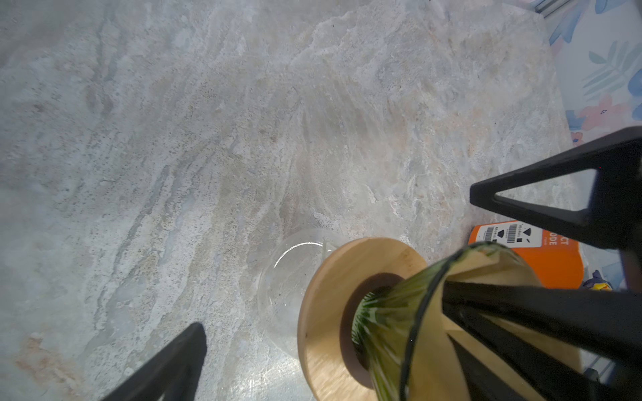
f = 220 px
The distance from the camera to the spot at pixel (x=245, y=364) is 21 centimetres.
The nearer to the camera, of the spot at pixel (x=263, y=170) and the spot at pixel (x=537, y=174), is the spot at pixel (x=537, y=174).
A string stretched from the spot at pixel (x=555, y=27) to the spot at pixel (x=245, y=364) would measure 94 centimetres.
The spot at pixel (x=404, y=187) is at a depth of 31 centimetres.
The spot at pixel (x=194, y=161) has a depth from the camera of 21 centimetres.
